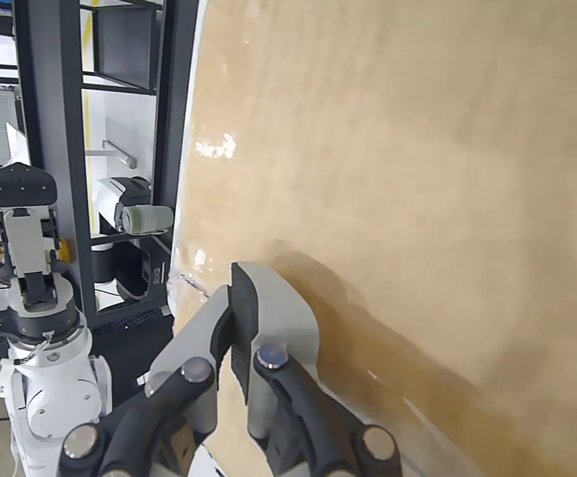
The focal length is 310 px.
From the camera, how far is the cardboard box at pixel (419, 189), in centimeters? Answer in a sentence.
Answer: The distance between the lens and the cardboard box at pixel (419, 189) is 8.2 cm.
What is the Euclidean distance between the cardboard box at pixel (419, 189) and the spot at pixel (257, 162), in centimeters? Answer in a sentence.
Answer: The actual distance between the cardboard box at pixel (419, 189) and the spot at pixel (257, 162) is close to 5.7 cm.
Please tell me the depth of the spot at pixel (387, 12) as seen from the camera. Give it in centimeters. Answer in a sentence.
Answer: The estimated depth of the spot at pixel (387, 12) from the camera is 8.0 cm.
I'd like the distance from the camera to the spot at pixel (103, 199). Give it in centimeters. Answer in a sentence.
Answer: The range from the camera to the spot at pixel (103, 199) is 146.2 cm.
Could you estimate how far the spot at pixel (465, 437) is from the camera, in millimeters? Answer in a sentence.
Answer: The spot at pixel (465, 437) sits 80 mm from the camera.
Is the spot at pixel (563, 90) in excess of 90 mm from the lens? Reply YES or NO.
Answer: NO
